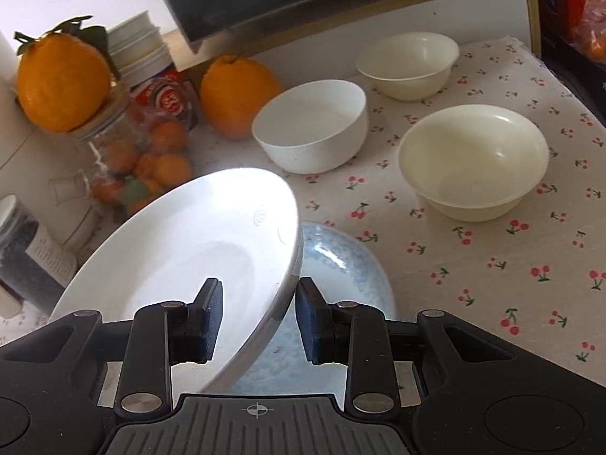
Question: i need to know: does the white bowl located at (309, 127) go farther from the camera or closer to the camera when it's moved to the blue-patterned plate located at (342, 276)?
Answer: closer

Question: Work out the camera-relative left/right, up/down and forward/back move that takes the blue-patterned plate located at (342, 276) to the spot where the white plate located at (198, 249) is. I need it in meters.
Answer: left by 0.086 / up by 0.024 / back by 0.040

Question: is the white bowl located at (309, 127) too wide for a gripper opening of 0.042 m? Answer yes or no.
Answer: yes

Question: Should the blue-patterned plate located at (342, 276) go down or up in the frame in order to reach the white bowl located at (309, 127)?
Answer: up

Question: Can you tell me if the white bowl located at (309, 127) is right or left of the white plate located at (198, 249) in this shot?
Answer: right

